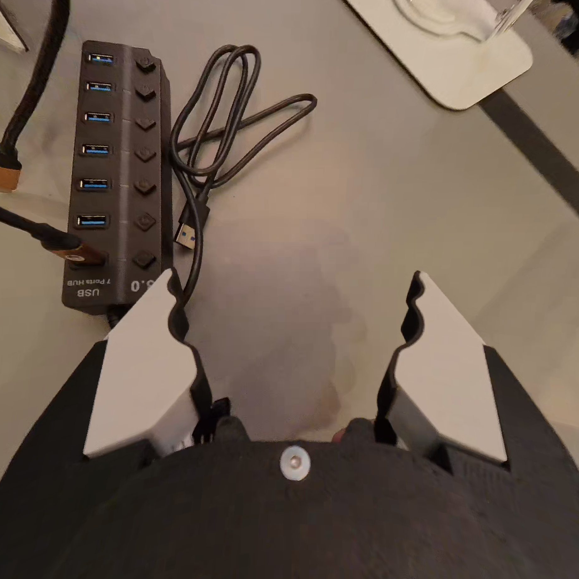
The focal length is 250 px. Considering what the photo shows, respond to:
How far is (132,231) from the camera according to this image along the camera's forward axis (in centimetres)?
14.0

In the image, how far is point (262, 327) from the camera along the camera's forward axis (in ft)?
0.526

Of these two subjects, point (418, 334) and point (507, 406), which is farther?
point (418, 334)

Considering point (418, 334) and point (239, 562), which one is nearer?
point (239, 562)

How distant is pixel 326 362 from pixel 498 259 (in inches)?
6.69

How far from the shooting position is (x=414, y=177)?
210 mm

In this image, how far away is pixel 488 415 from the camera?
6.1 centimetres

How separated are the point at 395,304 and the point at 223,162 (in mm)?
160

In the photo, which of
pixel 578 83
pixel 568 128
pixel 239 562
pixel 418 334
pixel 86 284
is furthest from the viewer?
pixel 578 83

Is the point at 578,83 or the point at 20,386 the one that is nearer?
the point at 20,386

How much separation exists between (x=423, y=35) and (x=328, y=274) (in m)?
0.273

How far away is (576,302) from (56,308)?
37.7 centimetres

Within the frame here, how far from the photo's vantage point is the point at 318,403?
155mm

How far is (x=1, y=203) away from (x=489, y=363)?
25.2 centimetres

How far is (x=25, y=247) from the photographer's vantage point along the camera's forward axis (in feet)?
0.486

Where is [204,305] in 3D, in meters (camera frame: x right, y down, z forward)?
(-0.052, 0.010, 0.158)

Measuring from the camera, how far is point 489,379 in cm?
7.0

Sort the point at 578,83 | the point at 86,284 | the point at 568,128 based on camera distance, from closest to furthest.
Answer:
the point at 86,284
the point at 568,128
the point at 578,83

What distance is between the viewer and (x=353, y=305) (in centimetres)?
17.4

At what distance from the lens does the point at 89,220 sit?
0.137 m

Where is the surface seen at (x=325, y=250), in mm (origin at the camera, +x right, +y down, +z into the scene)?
(26, -28, 181)

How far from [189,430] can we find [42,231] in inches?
3.68

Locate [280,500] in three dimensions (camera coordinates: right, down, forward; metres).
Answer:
(-0.001, 0.037, 0.045)
